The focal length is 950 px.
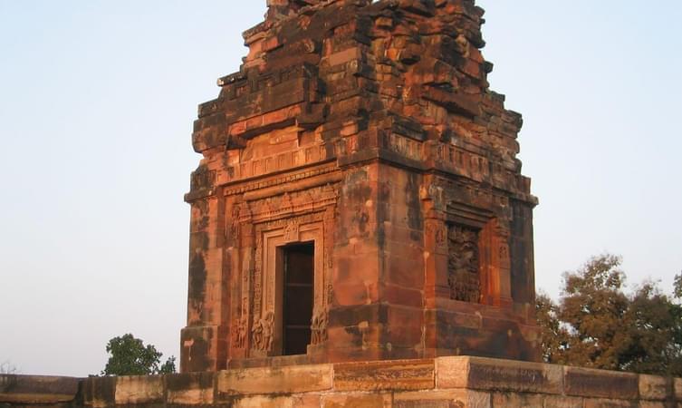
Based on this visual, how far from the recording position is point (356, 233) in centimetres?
1344

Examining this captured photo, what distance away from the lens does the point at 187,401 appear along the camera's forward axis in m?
11.9

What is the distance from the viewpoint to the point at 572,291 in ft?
109

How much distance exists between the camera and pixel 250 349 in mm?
14828

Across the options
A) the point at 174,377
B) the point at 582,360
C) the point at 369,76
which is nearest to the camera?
the point at 174,377

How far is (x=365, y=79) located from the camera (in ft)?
47.1

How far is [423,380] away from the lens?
9258mm

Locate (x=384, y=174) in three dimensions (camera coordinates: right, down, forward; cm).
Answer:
(62, -42, 1346)

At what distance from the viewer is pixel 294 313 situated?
15125 mm

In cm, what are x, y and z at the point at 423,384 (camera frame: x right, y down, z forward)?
(80, 176, 925)

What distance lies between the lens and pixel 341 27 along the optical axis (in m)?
14.8

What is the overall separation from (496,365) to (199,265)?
7615mm

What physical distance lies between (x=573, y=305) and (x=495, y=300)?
1861 cm

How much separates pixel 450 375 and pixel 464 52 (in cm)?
768

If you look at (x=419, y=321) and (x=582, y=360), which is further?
(x=582, y=360)

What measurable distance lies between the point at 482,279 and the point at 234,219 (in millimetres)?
4120

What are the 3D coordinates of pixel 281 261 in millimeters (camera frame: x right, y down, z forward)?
(-950, 914, 15117)

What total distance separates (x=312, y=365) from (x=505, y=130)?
22.8ft

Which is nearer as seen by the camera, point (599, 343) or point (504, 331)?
point (504, 331)

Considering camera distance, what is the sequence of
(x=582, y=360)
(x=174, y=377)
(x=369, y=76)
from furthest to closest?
(x=582, y=360), (x=369, y=76), (x=174, y=377)

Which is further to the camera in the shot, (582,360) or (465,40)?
(582,360)

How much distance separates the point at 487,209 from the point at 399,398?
601 cm

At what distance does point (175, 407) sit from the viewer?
1199 centimetres
